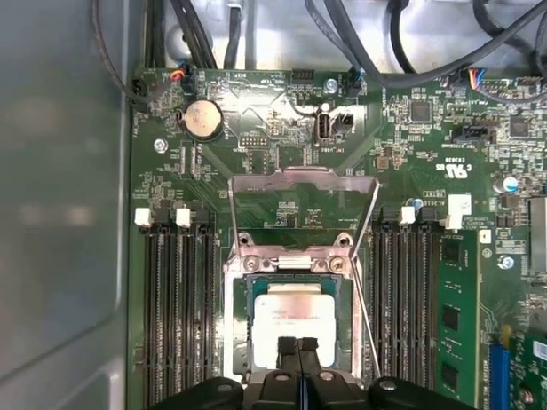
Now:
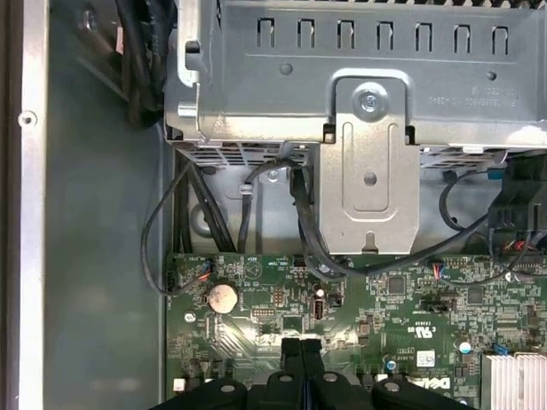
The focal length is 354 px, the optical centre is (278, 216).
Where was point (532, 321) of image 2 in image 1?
out of view
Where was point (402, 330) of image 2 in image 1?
[429, 167]
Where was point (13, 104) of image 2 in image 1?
out of view
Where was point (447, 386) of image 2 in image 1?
[488, 240]
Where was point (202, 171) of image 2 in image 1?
out of view
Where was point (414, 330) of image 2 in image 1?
[444, 168]
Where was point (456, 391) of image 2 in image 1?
[499, 247]
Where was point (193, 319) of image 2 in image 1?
[164, 147]
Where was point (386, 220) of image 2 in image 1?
out of view
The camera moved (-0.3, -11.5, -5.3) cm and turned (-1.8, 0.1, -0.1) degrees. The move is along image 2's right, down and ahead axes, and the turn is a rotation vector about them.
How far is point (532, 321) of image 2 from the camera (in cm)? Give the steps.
In image 1: out of view, so can't triangulate
Depth by eye ≈ 25.2 cm
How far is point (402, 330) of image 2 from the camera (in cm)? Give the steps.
In image 1: (429, 167)
Lens distortion: small
Corrected for the turn = (429, 167) rotated by (1.8, -0.1, 0.1) degrees = (429, 156)
Disparity in y = 156 - 330 = -174 px
Pixels from centre = 156 - 216 = -60 px
Depth = (focal length · move down - pixels from centre · move ahead) / disparity = (354 · (-11.5) - (-60) · (-5.3)) / (-174) = (-4071 - 318) / (-174) = -4389 / (-174) = 25.2 cm
